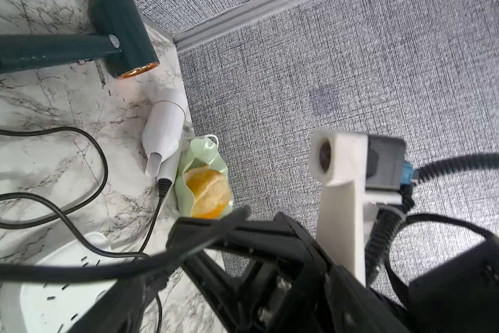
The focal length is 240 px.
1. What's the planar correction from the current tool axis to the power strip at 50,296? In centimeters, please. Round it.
You'd move 16 cm to the left and 12 cm down.
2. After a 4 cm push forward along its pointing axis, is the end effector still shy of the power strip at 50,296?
Yes.
